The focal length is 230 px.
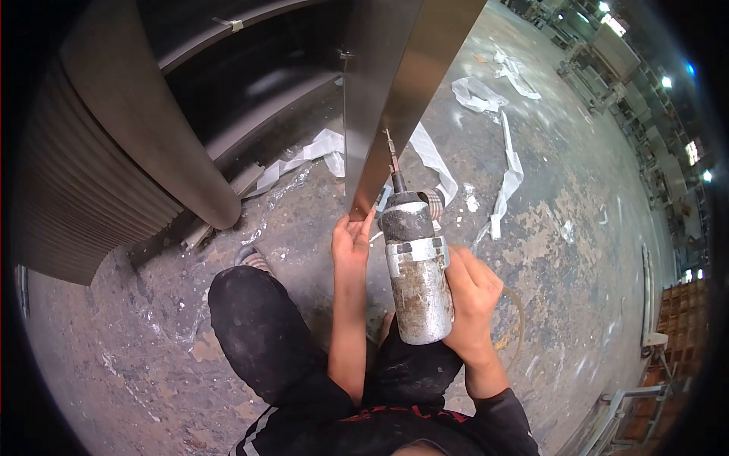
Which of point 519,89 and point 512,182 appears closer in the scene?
point 512,182

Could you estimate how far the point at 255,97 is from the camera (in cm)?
52.2

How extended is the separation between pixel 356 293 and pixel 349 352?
0.343 feet

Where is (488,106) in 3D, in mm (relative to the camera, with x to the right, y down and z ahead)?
(659, -689, 1050)

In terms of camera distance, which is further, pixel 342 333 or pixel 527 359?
pixel 527 359

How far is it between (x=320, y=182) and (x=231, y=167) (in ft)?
1.128

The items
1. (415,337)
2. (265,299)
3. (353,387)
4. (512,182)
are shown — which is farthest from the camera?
(512,182)

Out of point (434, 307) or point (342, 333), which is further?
point (342, 333)

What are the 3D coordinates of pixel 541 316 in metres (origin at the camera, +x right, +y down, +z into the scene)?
(0.784, 0.398, 0.807)

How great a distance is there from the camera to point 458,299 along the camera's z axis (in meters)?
0.194

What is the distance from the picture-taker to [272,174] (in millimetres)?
688

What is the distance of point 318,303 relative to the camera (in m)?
0.664

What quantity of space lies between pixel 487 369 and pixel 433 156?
0.807m

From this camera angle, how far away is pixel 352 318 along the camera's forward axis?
0.374 m

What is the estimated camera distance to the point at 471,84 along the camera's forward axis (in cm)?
100.8

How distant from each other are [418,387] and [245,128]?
0.681 meters

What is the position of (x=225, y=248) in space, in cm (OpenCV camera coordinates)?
(-45.8, 5.8, 63.8)

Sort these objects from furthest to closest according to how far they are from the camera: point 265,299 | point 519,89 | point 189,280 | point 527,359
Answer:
point 519,89, point 527,359, point 189,280, point 265,299

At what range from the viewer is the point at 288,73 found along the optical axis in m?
0.587

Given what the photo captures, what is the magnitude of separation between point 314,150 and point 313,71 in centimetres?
27.2

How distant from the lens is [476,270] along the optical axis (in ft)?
0.666

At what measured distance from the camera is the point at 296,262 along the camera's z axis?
0.677m

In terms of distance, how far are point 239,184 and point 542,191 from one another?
55.25 inches
